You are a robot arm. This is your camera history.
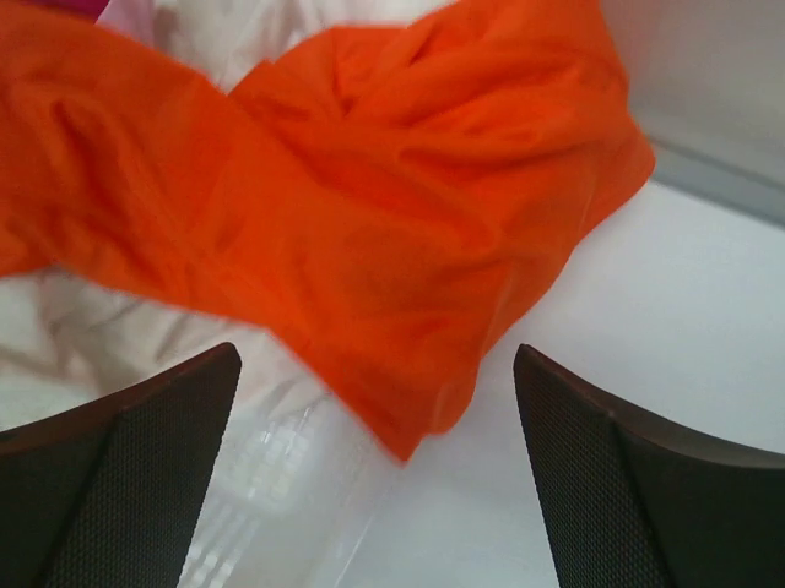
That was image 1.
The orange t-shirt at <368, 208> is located 9.2cm from the end effector's fingertips.
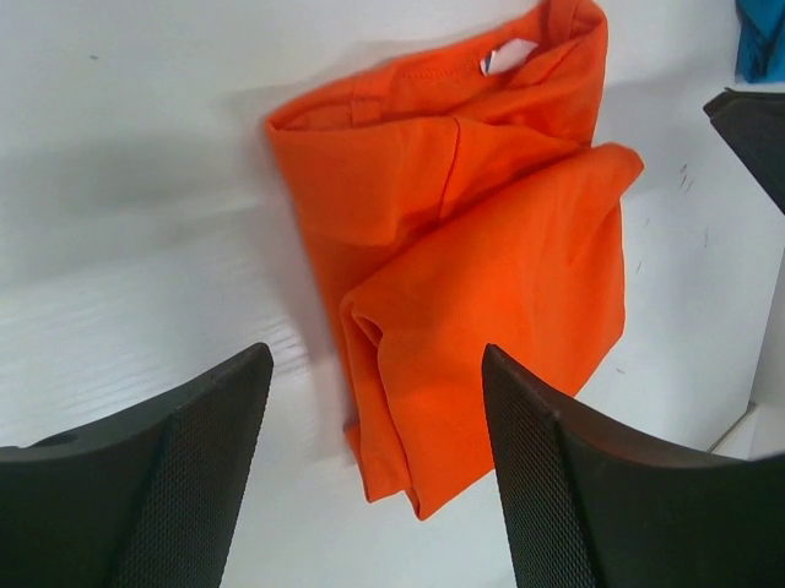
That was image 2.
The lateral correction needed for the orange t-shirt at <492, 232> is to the right.
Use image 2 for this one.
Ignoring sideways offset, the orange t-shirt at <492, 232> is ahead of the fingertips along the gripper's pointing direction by 7.5cm.
